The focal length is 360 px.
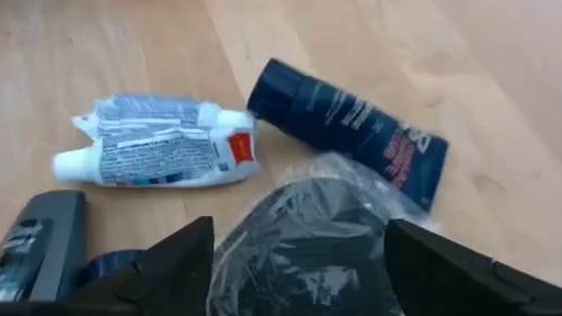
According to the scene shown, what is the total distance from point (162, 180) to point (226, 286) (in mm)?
60

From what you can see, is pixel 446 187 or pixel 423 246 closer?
pixel 423 246

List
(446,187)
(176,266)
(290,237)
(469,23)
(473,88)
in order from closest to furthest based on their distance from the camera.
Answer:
(176,266)
(290,237)
(446,187)
(473,88)
(469,23)

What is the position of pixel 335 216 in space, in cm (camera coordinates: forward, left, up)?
(15.4, -2.3, -2.5)

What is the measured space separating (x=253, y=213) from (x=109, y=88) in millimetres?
119

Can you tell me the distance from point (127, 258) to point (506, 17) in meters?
0.26

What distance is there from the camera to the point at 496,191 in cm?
17.9

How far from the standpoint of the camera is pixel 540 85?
0.21 meters

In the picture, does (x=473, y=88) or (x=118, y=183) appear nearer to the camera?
(x=118, y=183)

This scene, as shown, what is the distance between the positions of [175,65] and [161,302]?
17.4 centimetres

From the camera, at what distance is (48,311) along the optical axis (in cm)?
3.5

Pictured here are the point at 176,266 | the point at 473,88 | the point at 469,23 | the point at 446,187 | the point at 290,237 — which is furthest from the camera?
the point at 469,23

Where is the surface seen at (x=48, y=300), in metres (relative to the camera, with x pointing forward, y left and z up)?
(0.122, 0.085, -0.052)

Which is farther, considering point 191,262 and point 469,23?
point 469,23

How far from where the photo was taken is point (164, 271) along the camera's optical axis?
67 millimetres

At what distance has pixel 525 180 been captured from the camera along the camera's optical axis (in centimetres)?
18.2

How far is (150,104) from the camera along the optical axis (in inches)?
7.10

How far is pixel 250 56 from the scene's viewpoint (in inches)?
8.47

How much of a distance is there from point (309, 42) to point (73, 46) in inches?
5.81

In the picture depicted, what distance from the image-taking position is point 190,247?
3.14 inches

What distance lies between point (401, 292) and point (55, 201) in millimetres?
145

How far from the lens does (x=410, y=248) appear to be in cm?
8.9

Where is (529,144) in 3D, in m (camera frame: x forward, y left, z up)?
(0.191, -0.129, 0.007)
